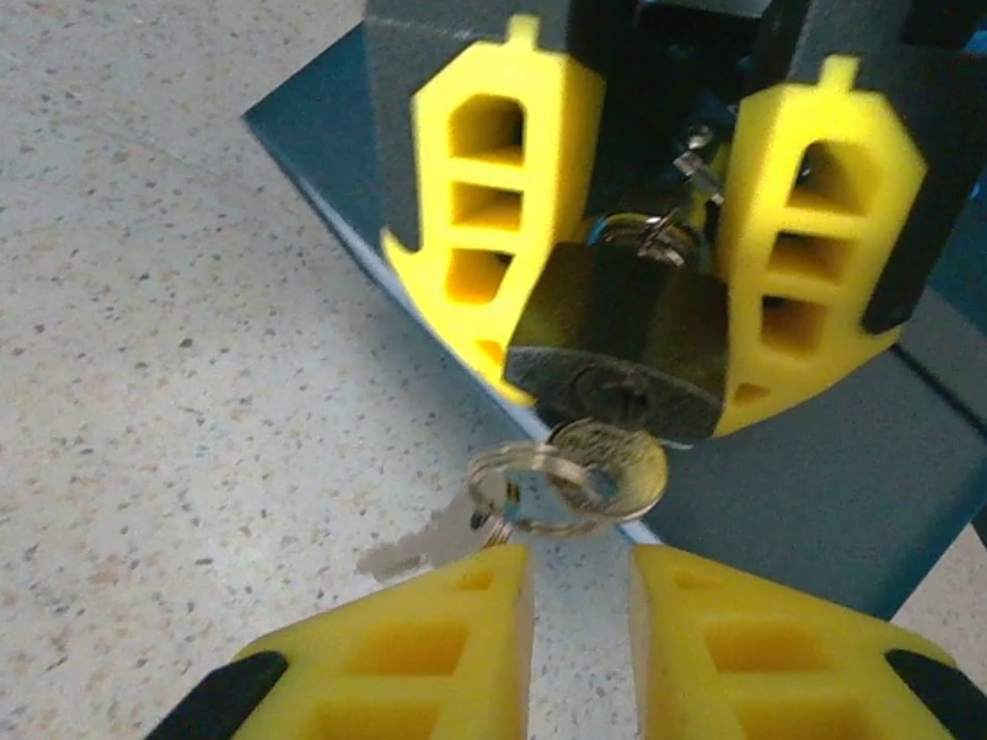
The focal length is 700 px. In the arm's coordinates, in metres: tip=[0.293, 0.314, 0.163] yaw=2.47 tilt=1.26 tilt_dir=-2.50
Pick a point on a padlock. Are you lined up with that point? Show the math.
Padlock: at (622, 332)
Going straight down, the gripper lands: below the picture
Gap right in the picture ≈ -0.006 m
Gap up in the picture ≈ 0.027 m
Picture right, in the arm's axes = (cos(yaw), sin(yaw)) = (cos(2.47), sin(2.47)) = (-0.783, 0.622)
Picture up, in the arm's axes = (-sin(yaw), cos(yaw)) = (-0.622, -0.783)
Move = gap right · picture right + gap up · picture up = -0.006 · (-0.783, 0.622) + 0.027 · (-0.622, -0.783) = (-0.012, -0.025) m
Goal = tip + move = (0.293, 0.314) + (-0.012, -0.025) = (0.281, 0.289) m
Length of the move = √((-0.012)² + (-0.025)²) = 0.028 m
Lined up (within 0.02 m)? 0.028 ≥ 0.02, so no
